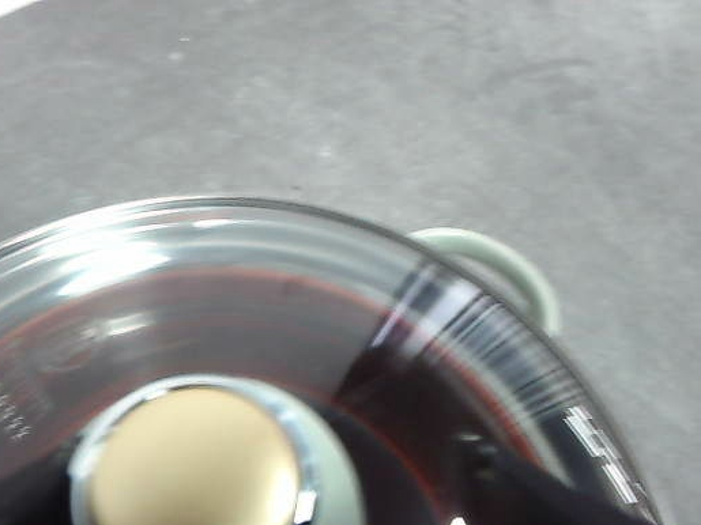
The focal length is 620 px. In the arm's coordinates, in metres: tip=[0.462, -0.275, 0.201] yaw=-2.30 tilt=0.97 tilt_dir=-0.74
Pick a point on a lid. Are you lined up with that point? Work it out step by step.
Lid: at (279, 316)
Where the gripper would land if lowered vertically: (275, 452)
Error right in the picture ≈ 0.002 m
Error up in the picture ≈ 0.074 m
Picture right, in the arm's axes = (cos(yaw), sin(yaw)) = (cos(-2.30), sin(-2.30)) = (-0.666, -0.746)
Picture up, in the arm's axes = (-sin(yaw), cos(yaw)) = (0.746, -0.666)
Move = error right · picture right + error up · picture up = 0.002 · (-0.666, -0.746) + 0.074 · (0.746, -0.666) = (0.054, -0.051) m
New position = tip + move = (0.462, -0.275) + (0.054, -0.051) = (0.516, -0.326) m
Length of the move = √(0.054² + (-0.051)²) = 0.074 m
Lined up (within 0.02 m)? 0.074 ≥ 0.02, so no
